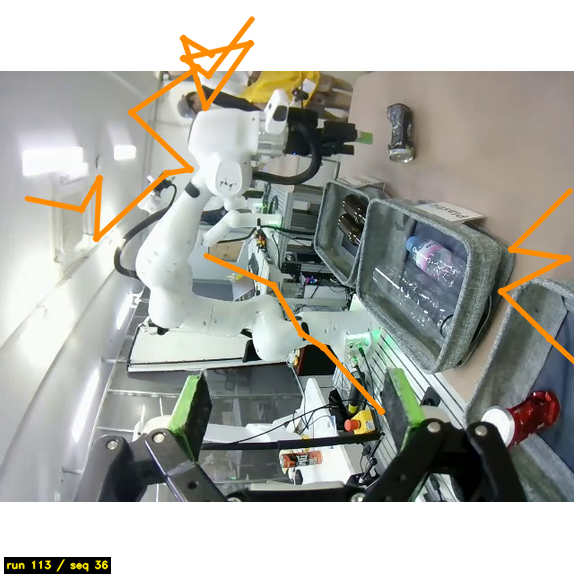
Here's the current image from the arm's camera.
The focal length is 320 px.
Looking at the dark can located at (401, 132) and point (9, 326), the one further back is point (9, 326).
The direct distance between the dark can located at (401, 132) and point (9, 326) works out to 2.35 m.
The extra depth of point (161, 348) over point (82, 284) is 0.93 m.
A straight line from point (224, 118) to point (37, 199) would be 2.26 m long.
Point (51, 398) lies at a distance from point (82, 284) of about 1.21 m.
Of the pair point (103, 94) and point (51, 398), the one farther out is point (103, 94).
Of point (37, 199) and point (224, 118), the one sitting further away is point (37, 199).
